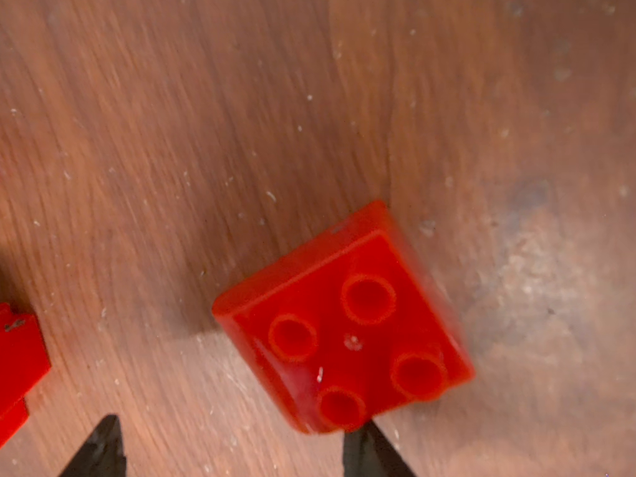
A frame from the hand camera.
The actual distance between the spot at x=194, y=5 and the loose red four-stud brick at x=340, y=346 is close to 7.5 cm.
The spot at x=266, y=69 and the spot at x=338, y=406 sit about 6.7 cm from each other.
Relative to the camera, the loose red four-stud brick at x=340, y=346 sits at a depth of 8.5 cm.
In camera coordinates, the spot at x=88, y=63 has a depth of 9.3 cm.
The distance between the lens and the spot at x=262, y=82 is 9.2 cm.
